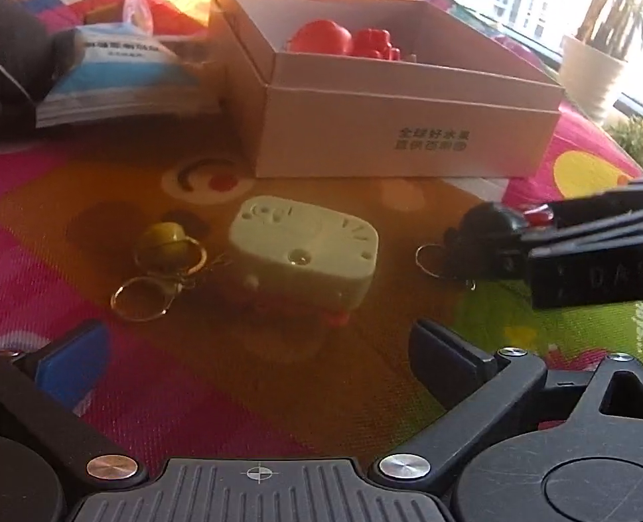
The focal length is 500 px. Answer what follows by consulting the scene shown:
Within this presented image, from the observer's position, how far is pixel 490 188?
0.302m

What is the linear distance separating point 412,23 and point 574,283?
1.166 feet

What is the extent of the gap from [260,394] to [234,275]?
4.4 centimetres

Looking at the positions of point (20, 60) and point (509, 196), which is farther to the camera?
point (509, 196)

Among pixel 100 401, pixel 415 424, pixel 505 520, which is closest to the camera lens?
pixel 505 520

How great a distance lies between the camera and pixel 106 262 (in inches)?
7.50

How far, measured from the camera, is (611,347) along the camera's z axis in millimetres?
211

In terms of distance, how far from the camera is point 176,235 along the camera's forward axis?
0.635 ft

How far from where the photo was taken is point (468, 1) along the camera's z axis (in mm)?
2731

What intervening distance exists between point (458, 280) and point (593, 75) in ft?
6.133

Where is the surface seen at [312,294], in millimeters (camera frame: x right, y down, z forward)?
(-3, 12, 179)

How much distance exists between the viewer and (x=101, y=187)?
0.741 ft

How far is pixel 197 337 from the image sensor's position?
0.573ft

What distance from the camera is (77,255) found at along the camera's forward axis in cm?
18.9

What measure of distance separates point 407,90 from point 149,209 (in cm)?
14.5

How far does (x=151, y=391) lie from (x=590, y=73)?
200.2cm

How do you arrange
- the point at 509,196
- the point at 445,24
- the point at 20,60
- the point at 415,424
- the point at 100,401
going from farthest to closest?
the point at 445,24
the point at 509,196
the point at 20,60
the point at 415,424
the point at 100,401

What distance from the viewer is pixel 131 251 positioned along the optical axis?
0.199 meters

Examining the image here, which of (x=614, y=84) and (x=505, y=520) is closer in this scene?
(x=505, y=520)

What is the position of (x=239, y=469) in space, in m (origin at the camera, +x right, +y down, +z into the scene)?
(-0.011, 0.029, 0.064)

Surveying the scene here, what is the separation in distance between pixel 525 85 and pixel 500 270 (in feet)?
0.447

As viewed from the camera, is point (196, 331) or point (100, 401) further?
point (196, 331)

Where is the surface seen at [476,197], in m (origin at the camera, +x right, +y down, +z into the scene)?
(0.094, -0.036, 0.289)
